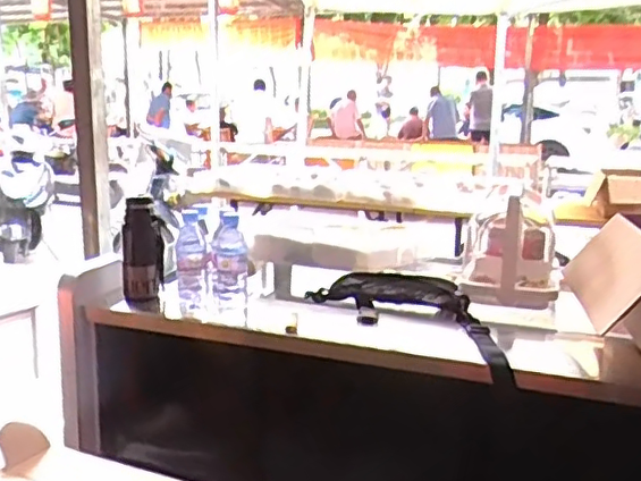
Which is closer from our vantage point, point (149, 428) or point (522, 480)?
point (522, 480)

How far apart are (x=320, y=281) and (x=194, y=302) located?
3.037ft

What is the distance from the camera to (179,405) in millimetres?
2046

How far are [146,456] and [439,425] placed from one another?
1.990ft

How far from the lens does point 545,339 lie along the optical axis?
4.363 feet

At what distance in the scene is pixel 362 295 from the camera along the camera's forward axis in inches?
54.83

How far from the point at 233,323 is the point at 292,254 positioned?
368 mm

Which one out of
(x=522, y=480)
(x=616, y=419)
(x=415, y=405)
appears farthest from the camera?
(x=415, y=405)

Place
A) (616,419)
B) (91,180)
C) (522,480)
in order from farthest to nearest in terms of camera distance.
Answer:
1. (91,180)
2. (522,480)
3. (616,419)

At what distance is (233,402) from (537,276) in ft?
3.115

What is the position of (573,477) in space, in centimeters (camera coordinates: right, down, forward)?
(44.0, 41.1, 118.9)

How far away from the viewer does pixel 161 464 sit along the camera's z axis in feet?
4.476

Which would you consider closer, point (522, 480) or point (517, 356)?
point (522, 480)

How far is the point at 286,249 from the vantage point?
1633 millimetres

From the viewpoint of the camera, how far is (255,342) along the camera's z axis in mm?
1236

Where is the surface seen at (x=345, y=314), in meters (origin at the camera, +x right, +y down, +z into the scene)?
(0.047, 0.141, 1.295)

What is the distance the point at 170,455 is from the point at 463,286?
69.7cm

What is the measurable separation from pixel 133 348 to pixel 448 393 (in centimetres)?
111.5

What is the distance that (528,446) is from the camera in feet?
4.011

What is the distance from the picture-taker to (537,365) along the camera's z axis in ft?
4.519

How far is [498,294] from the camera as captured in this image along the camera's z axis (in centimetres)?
132.6

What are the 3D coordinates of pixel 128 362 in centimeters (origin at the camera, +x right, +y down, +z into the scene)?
(-58.9, 37.5, 210.1)

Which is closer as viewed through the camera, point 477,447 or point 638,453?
point 638,453
